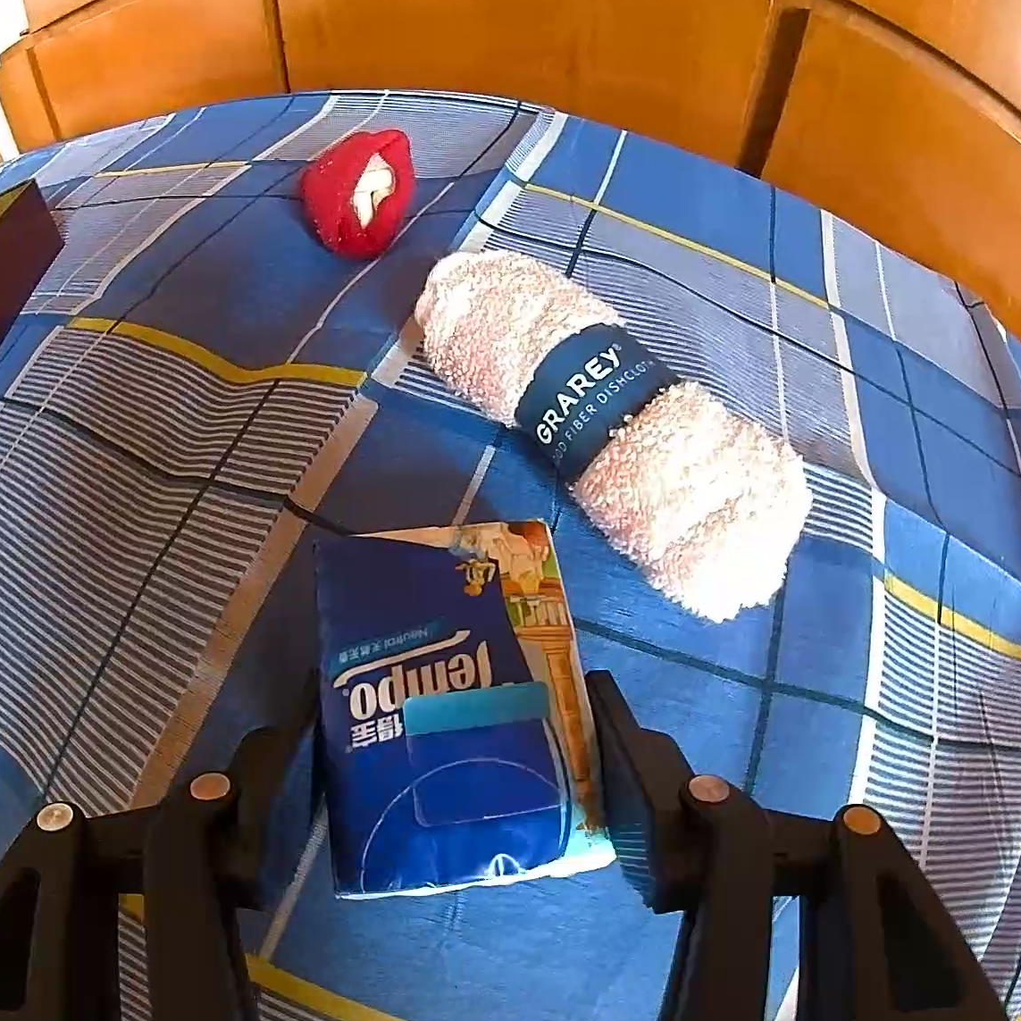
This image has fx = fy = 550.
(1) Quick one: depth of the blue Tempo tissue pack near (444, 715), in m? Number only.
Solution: 0.093
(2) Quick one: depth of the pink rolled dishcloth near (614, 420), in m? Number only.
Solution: 0.123
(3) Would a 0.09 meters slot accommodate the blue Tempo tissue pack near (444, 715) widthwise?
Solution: yes
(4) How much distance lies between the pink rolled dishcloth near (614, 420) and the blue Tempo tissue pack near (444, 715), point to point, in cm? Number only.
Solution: 7.6
